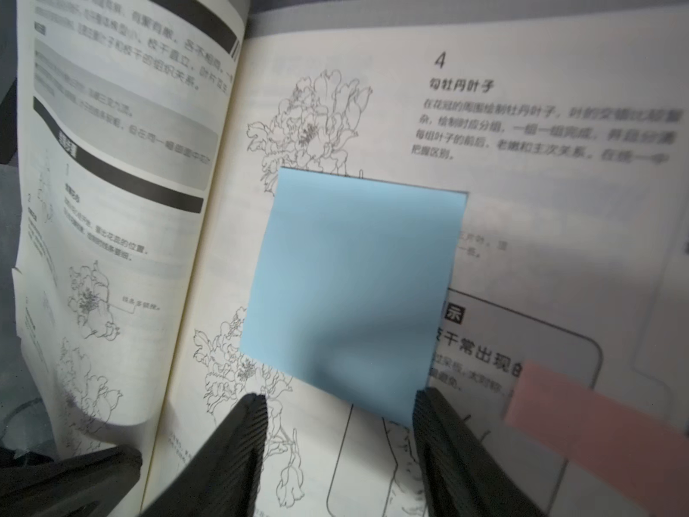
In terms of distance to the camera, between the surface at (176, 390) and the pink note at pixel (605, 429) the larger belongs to the surface at (176, 390).
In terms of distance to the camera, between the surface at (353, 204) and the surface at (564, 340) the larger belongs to the surface at (353, 204).
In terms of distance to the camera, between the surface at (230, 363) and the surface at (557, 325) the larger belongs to the surface at (230, 363).
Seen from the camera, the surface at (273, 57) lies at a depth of 13.2 cm.
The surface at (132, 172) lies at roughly 12.0 cm from the camera.
